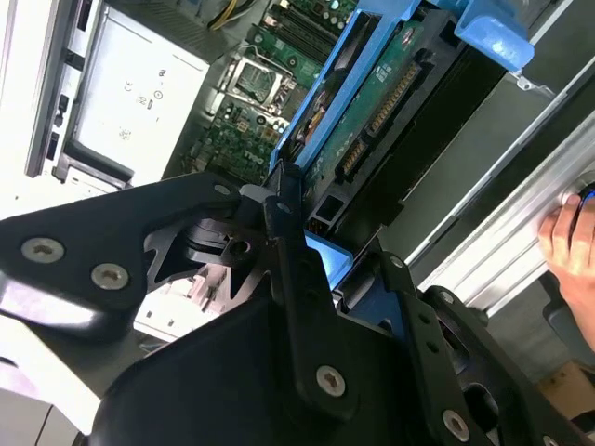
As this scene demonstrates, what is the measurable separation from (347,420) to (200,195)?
0.068m

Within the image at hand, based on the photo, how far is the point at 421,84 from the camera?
109 millimetres

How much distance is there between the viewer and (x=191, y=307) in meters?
0.627

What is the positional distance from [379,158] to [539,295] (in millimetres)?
1953

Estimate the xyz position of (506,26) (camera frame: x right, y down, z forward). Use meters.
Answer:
(0.053, -0.050, 0.093)

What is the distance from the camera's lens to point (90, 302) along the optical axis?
0.201ft

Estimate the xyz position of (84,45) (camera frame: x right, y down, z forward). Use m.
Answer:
(-0.151, -0.125, 0.259)

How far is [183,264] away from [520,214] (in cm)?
53.7

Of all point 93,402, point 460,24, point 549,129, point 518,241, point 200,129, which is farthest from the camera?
point 518,241

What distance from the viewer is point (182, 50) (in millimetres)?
268

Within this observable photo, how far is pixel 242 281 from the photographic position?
0.354 feet

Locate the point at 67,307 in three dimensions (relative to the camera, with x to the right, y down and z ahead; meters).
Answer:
(-0.038, 0.014, 0.060)

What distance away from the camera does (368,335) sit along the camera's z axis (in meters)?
0.088

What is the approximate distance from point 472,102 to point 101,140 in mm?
293

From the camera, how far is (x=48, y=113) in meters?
0.283

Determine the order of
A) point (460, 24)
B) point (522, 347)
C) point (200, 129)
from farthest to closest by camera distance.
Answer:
1. point (522, 347)
2. point (200, 129)
3. point (460, 24)

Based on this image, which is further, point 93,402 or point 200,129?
point 200,129

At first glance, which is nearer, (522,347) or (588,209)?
(588,209)

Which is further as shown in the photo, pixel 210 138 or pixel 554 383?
pixel 554 383

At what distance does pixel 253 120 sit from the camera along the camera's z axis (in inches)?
17.10

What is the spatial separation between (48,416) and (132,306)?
143.6 cm

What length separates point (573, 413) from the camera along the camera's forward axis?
1.834 meters

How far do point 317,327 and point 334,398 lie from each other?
15mm
